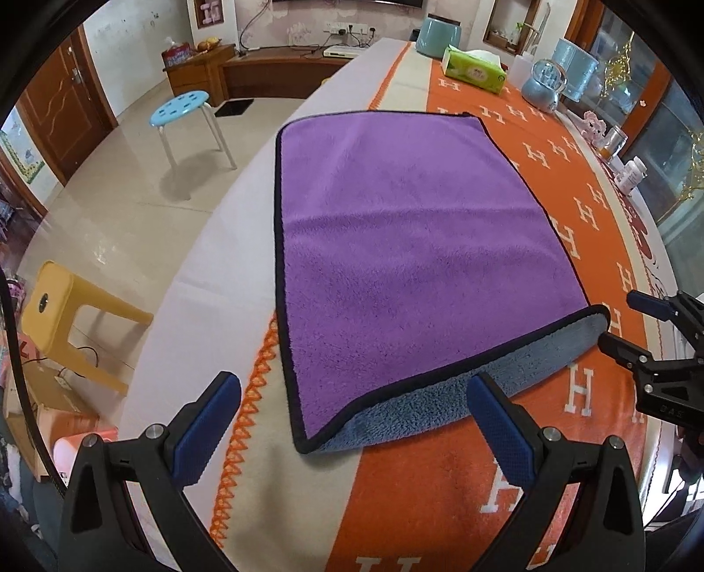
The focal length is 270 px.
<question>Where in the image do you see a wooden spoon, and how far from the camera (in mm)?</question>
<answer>I can't find the wooden spoon in this picture.</answer>
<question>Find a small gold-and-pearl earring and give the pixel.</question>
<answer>I can't tell, because I don't see any small gold-and-pearl earring.</answer>
<question>Point to a blue stool, then give the depth in mm.</question>
<answer>(185, 110), 795 mm</answer>
<question>the depth at the orange patterned tablecloth at (440, 484)? Tell me briefly.</question>
<answer>Its depth is about 140 mm.</answer>
<question>Check whether the camera can see a purple towel. True or false?</question>
<answer>true</answer>
